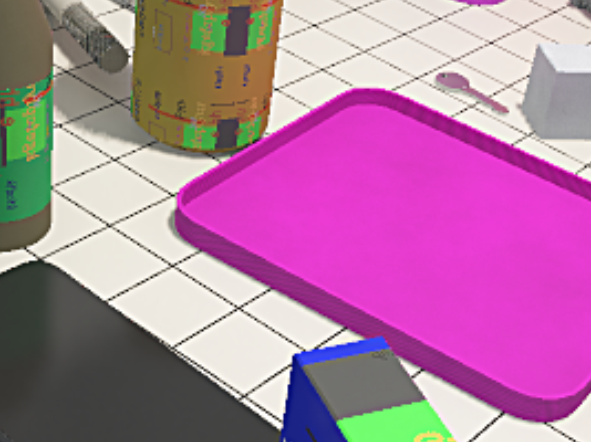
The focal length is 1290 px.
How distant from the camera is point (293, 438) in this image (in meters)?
0.387

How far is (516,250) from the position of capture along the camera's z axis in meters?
0.580

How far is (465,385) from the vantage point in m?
0.499

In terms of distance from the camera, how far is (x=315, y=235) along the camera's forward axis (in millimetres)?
571

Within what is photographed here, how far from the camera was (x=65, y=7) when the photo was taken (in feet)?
2.229
